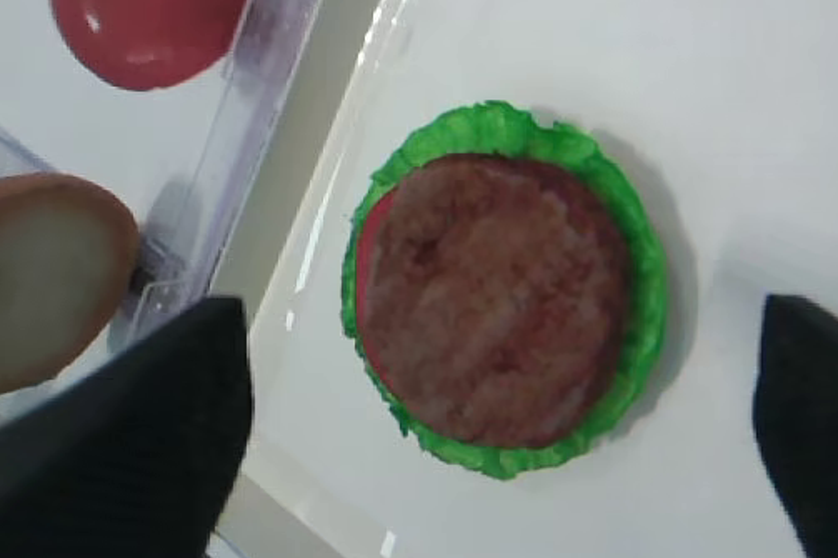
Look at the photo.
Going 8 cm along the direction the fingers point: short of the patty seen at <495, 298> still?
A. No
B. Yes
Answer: B
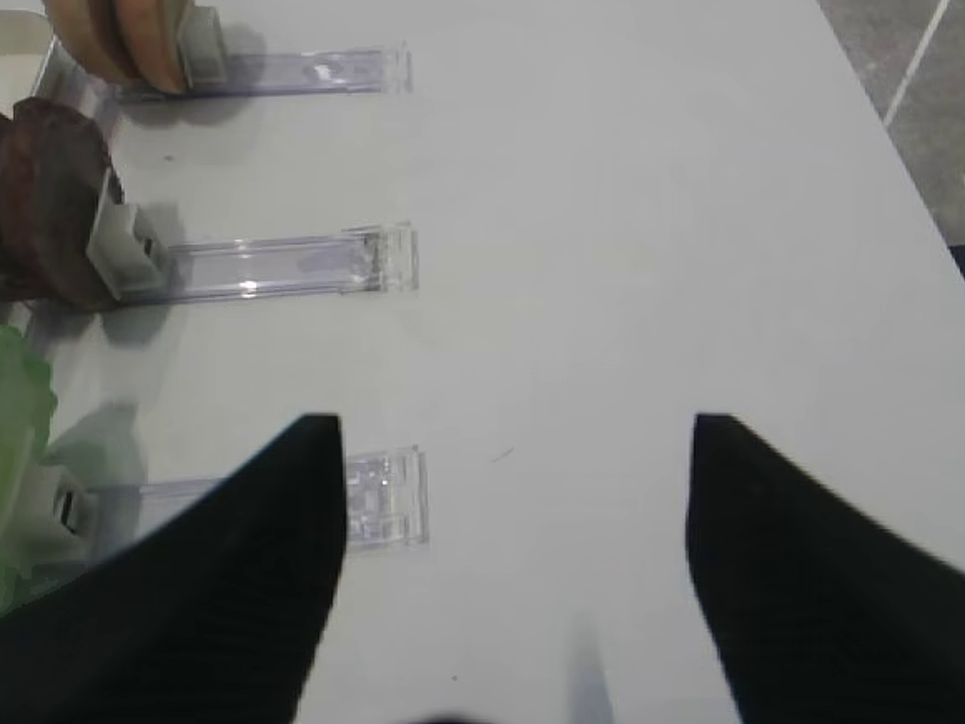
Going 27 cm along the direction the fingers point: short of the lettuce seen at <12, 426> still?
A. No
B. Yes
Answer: A
